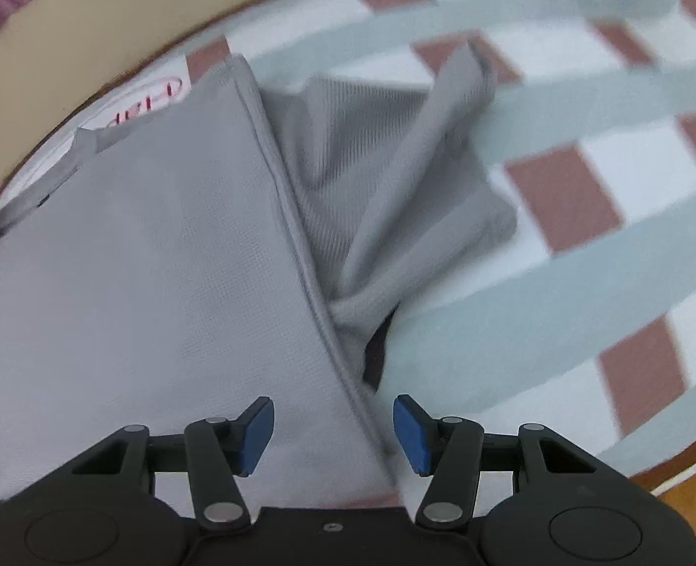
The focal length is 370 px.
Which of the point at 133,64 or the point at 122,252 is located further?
the point at 133,64

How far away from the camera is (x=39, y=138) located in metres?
0.32

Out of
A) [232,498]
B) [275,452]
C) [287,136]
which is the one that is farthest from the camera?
[287,136]

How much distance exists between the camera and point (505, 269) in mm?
203

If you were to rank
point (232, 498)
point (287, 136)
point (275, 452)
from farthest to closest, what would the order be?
point (287, 136)
point (275, 452)
point (232, 498)

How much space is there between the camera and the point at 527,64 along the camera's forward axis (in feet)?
0.80

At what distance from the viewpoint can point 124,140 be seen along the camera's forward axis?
257mm

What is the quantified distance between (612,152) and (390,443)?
0.26 m

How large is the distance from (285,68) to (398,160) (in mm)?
159

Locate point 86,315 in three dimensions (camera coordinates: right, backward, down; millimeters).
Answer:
(-192, -225, 19)

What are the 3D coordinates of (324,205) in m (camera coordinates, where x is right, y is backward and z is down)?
(-0.013, -0.214, -0.045)

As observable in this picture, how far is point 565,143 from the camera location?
8.68 inches

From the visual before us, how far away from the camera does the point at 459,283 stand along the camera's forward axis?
206mm

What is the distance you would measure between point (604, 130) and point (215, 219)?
0.951ft

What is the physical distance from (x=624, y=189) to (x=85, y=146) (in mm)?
444

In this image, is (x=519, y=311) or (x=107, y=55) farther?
(x=107, y=55)

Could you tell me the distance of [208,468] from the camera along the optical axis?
6.8 cm

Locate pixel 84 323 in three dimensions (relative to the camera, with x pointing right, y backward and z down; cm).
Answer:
(-19.3, -22.3, 2.5)

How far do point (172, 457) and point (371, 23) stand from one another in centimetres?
35.0

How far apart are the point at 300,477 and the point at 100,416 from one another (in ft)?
0.47

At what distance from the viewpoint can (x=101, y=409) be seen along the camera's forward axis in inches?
7.89

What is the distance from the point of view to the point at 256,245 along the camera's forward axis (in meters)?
0.21

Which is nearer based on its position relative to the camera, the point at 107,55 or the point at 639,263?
the point at 639,263
